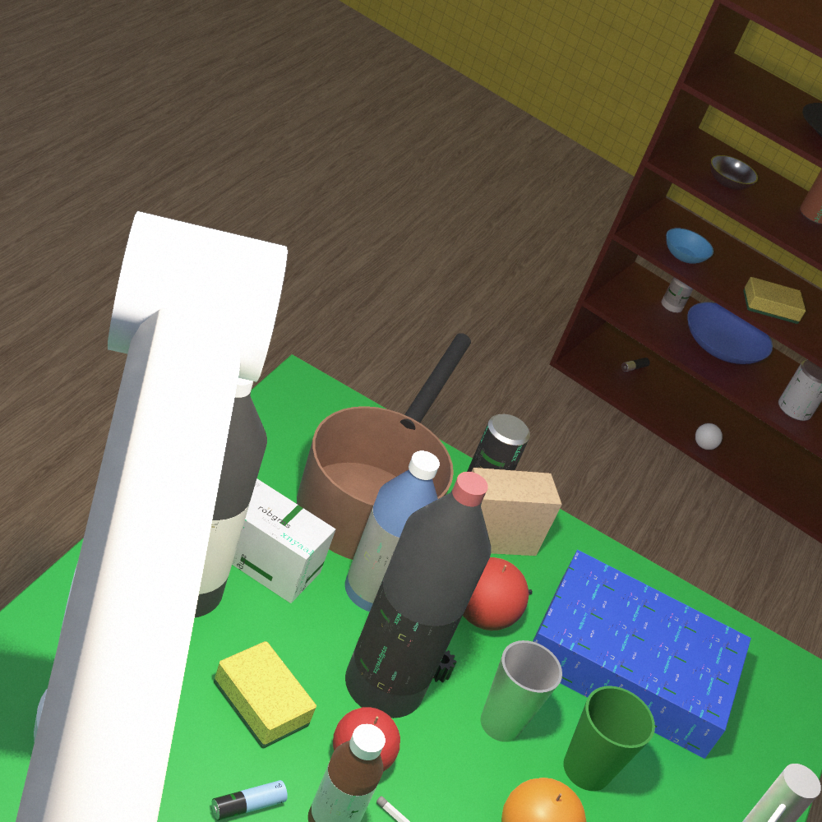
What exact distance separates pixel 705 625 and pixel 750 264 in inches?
56.80

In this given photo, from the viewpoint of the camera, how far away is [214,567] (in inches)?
55.41

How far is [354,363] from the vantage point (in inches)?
111.67

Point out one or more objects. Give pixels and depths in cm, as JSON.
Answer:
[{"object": "box", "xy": [644, 650], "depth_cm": 152.5}, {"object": "pot", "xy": [371, 456], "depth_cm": 169.3}]

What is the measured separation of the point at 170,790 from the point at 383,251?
6.650 feet

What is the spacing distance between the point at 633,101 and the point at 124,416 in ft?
10.19

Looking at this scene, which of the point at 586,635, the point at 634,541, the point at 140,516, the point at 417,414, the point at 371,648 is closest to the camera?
the point at 140,516

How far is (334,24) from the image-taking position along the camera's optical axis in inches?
156.68

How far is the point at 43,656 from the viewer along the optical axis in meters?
1.36

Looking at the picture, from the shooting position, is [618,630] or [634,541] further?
[634,541]

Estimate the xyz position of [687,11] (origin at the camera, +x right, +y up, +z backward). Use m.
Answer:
(0.715, 1.033, -3.512)

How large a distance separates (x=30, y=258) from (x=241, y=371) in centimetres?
203.6

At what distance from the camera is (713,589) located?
103.55 inches

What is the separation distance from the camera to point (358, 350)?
2.87m

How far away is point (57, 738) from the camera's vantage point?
2.319 feet

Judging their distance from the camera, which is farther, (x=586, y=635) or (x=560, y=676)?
(x=586, y=635)

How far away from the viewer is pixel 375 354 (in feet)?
9.44

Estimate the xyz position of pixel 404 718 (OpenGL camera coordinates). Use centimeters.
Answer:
(-0.7, -32.5, -143.3)
